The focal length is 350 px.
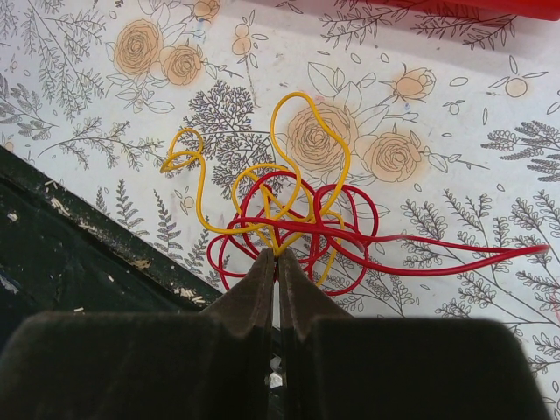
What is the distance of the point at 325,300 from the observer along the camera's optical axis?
9.0cm

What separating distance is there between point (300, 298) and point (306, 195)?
0.109m

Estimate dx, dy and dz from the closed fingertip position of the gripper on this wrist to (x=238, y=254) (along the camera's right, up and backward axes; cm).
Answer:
(-2.4, -0.5, -5.7)

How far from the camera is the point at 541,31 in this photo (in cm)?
16.1

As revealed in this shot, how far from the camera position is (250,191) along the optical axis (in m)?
0.200

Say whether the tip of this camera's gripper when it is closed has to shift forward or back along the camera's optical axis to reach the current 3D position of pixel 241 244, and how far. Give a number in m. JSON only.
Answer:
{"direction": "forward", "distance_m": 0.058}

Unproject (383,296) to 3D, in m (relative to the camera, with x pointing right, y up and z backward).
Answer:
(0.054, -0.043, -0.179)

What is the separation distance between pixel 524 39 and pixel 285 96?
121mm

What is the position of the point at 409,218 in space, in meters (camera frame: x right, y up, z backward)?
(0.066, -0.002, -0.177)

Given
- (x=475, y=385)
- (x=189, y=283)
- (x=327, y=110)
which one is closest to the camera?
(x=475, y=385)

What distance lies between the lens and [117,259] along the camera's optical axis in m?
0.246

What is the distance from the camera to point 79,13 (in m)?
0.254

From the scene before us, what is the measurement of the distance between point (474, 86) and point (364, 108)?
0.054m

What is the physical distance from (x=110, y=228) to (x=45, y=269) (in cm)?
6.0

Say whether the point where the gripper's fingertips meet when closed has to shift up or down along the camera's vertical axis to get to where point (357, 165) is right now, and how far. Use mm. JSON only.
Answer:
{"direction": "up", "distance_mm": 45}

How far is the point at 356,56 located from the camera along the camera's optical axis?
188mm

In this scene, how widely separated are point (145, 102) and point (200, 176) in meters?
0.069

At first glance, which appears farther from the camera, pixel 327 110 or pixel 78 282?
pixel 78 282

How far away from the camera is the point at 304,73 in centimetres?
19.7

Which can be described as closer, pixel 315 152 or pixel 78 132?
pixel 315 152

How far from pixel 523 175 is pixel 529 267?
0.142 feet

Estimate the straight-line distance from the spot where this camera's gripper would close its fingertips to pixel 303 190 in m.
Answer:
0.057

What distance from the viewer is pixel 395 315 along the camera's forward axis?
17.7 centimetres

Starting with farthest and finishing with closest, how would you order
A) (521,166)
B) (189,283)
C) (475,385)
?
(189,283) > (521,166) > (475,385)

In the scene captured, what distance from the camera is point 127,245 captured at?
0.254 metres

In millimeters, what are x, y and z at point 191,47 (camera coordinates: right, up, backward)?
(-58, 108, -222)

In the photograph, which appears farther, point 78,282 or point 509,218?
point 78,282
